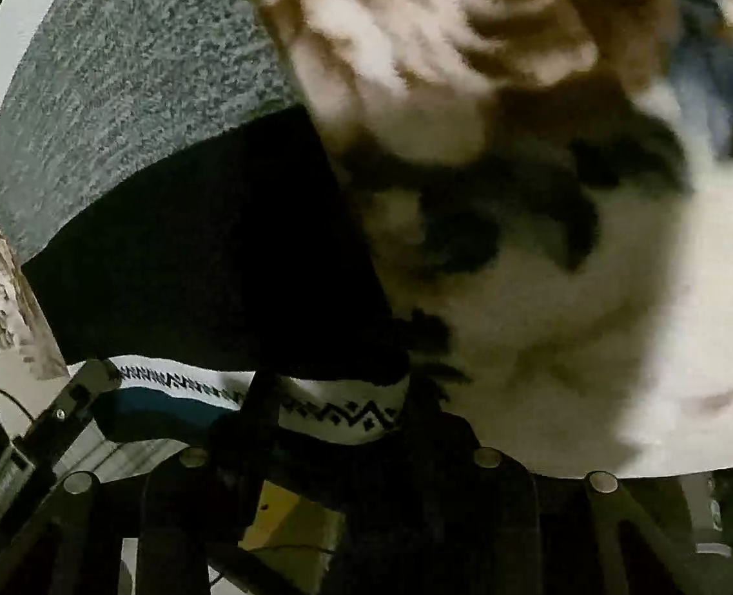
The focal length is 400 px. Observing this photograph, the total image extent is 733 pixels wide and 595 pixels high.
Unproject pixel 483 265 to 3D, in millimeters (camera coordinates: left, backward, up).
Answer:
(-25, -81, 7)

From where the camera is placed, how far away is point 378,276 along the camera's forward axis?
93 millimetres

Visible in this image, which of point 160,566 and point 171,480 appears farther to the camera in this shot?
point 171,480

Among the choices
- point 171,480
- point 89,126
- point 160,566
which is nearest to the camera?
point 160,566

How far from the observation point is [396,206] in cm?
8.1

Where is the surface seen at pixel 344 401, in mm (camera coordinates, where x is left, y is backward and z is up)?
(6, -110, -29)

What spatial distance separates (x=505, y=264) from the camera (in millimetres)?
79

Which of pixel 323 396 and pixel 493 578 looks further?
pixel 323 396

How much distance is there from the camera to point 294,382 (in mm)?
113

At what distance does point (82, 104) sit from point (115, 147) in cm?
2.4

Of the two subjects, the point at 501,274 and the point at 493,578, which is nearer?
the point at 493,578

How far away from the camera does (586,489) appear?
0.07 m

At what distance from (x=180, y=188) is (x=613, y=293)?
0.11m

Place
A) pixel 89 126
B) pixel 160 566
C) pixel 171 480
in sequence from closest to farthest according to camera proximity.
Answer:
pixel 160 566 → pixel 171 480 → pixel 89 126

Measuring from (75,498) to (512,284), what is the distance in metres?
0.11

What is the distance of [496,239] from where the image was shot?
0.08m

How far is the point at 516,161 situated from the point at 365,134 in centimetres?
3.0

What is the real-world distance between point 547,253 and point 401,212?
0.03m

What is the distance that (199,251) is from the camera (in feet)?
0.34

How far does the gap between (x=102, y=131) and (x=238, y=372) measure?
0.307 ft

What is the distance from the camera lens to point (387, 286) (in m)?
0.09

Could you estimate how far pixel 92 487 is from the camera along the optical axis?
65mm

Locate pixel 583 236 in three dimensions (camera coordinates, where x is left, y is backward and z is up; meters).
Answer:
(-0.042, -0.068, 0.011)
